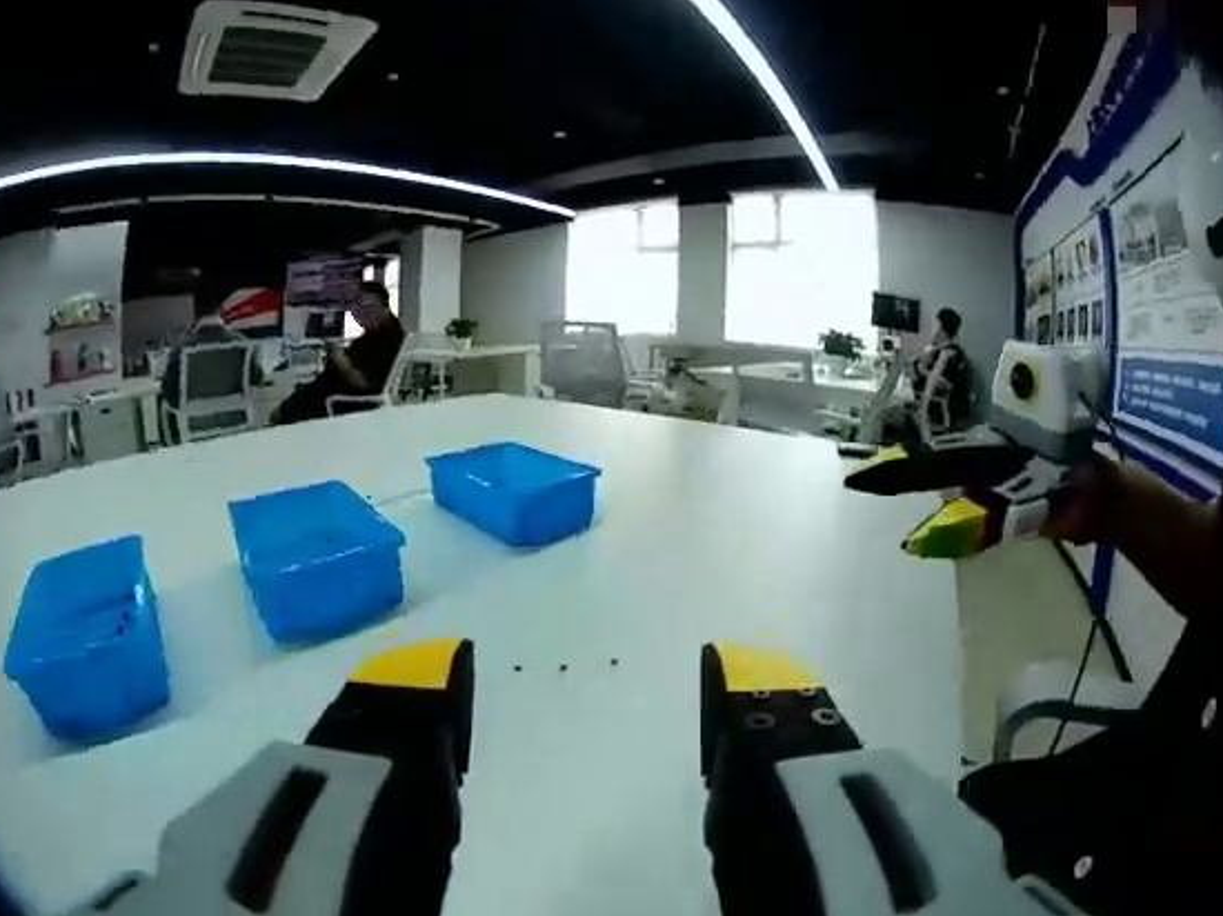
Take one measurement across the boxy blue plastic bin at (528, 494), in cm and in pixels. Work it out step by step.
Actual span: about 17.9 cm
Opposite edges: (431, 470), (591, 517)
Apparent span = sqrt((591 - 431)^2 + (517 - 470)^2) = 167 px
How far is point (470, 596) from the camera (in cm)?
33.4
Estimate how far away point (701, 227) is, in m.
4.618
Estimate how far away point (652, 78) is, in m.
2.405
